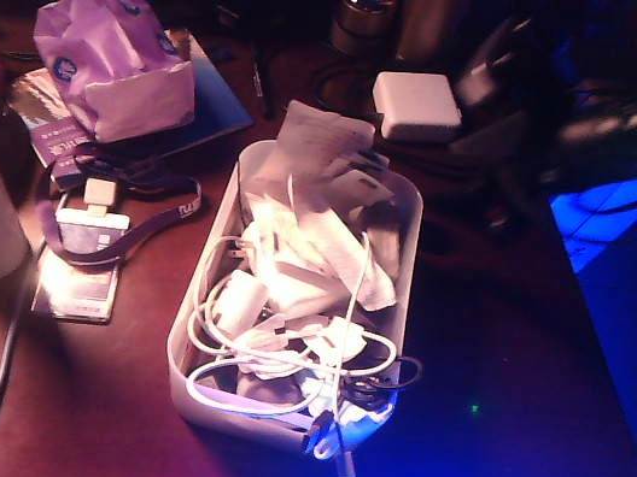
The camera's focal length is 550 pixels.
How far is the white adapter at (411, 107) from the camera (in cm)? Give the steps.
Real size: about 8.5 cm
Opposite edges: (375, 107), (457, 107)
Apparent size = 457 - 375 = 82 px
Distance from the camera = focal length * real size / apparent size = 550 * 8.5 / 82 = 57.0 cm
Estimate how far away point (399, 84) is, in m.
0.587
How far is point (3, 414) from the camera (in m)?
0.396
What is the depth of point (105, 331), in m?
0.437
